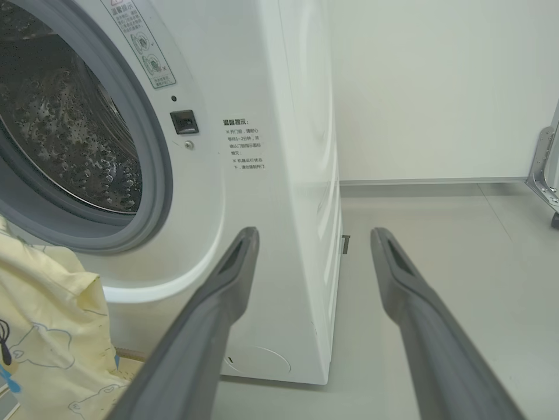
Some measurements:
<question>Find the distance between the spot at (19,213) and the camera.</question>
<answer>It's 42.1 centimetres away.</answer>
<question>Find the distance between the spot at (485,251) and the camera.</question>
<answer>It's 70.5 centimetres away.</answer>
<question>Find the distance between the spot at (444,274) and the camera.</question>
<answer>It's 66.6 centimetres away.</answer>
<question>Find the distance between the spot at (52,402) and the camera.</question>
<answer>It's 33.2 centimetres away.</answer>
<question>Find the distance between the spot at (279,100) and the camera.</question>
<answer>It's 24.5 centimetres away.</answer>
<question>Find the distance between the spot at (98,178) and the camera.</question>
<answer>It's 64.7 centimetres away.</answer>
